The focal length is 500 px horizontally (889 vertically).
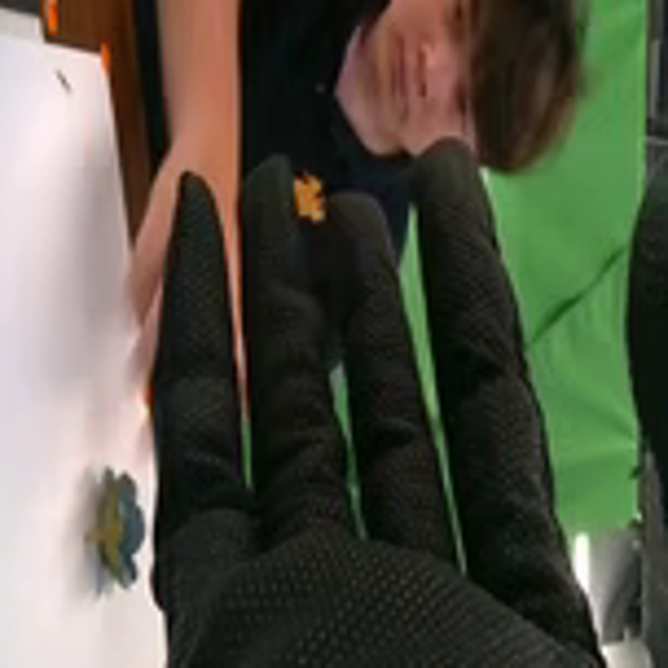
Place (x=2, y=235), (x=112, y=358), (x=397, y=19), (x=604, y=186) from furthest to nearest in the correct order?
1. (x=604, y=186)
2. (x=397, y=19)
3. (x=112, y=358)
4. (x=2, y=235)

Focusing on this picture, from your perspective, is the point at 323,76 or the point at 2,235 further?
the point at 323,76

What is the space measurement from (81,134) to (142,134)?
10.1cm

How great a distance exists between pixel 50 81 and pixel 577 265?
1288 mm

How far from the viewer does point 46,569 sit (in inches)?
11.06

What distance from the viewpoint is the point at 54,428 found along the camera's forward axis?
294mm

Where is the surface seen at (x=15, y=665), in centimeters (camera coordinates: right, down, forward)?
(-15.6, 9.1, 25.7)

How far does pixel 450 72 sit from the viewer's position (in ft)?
1.56

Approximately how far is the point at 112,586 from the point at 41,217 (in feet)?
0.46

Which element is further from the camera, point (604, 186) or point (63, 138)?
point (604, 186)

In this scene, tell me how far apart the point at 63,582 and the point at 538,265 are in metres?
1.24

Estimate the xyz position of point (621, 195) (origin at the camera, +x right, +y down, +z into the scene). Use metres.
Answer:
(0.767, -0.207, 1.258)

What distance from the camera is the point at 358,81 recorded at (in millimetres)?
559

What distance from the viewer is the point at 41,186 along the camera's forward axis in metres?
0.30

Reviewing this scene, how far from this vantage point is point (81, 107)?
342 mm

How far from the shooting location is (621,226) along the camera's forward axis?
126.8cm

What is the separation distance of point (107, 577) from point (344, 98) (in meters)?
0.38

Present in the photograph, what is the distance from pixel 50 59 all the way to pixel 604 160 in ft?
4.27

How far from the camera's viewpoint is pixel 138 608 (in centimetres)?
37.2

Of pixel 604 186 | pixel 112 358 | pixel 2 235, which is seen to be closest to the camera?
pixel 2 235

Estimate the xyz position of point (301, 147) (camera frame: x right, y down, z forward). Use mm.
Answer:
(-40, -130, 612)

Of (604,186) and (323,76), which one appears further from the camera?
(604,186)

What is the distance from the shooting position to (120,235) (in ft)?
1.26
